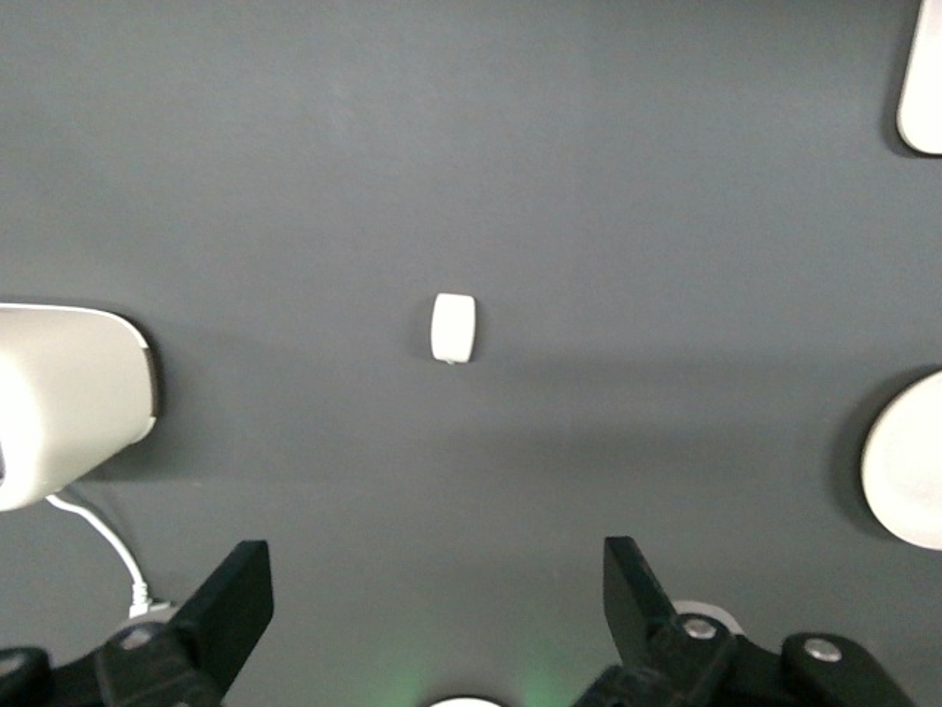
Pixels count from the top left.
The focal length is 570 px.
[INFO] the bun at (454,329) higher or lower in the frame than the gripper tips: Higher.
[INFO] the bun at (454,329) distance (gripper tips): 0.362 m.
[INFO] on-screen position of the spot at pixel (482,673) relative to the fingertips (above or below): Below.
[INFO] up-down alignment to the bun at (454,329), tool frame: 0.059 m up.
